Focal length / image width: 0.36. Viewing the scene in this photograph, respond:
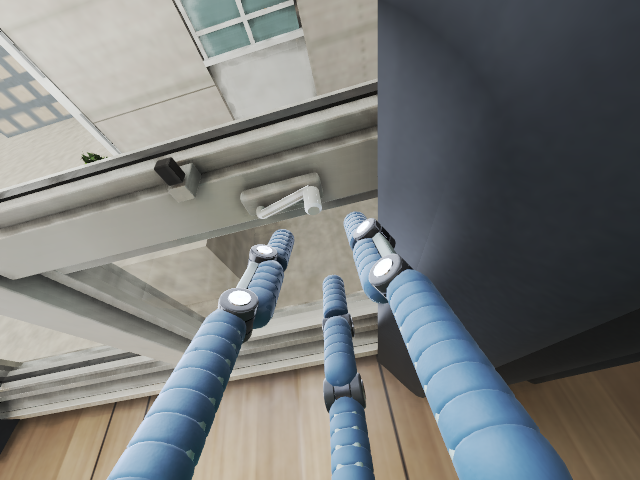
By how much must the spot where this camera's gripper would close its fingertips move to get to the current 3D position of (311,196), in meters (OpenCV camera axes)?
(-0.011, -0.052, 0.065)

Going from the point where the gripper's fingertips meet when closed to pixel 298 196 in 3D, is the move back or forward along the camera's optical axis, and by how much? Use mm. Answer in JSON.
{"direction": "forward", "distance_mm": 83}

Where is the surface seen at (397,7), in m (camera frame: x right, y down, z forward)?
(0.030, -0.090, 0.097)

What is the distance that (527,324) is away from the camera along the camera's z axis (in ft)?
0.491

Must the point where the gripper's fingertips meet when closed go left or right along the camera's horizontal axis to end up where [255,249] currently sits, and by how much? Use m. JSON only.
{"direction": "left", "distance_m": 0.037}

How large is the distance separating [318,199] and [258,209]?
0.075 m

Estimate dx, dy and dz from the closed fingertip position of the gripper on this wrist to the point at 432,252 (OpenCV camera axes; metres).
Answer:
(0.078, -0.003, 0.013)

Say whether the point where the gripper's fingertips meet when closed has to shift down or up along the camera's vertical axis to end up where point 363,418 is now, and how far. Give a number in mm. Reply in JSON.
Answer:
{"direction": "down", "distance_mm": 64}

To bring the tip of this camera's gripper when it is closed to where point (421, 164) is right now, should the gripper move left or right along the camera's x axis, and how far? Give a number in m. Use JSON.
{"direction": "right", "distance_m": 0.053}

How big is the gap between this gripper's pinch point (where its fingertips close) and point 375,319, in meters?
0.602

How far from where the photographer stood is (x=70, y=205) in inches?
11.42

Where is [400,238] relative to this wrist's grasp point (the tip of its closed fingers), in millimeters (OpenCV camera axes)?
(63, -13, 37)

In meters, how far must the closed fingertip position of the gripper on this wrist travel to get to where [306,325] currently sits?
0.591

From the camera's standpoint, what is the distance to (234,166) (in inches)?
10.78

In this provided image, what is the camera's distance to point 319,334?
71.7 cm

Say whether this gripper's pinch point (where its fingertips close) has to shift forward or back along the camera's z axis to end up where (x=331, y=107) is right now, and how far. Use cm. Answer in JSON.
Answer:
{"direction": "forward", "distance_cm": 9.2}

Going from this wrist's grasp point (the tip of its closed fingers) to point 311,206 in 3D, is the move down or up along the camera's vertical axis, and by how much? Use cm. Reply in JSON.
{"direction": "up", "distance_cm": 4.2}

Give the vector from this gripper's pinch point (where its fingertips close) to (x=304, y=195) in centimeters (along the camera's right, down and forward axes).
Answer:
(-1.7, -5.4, 7.2)
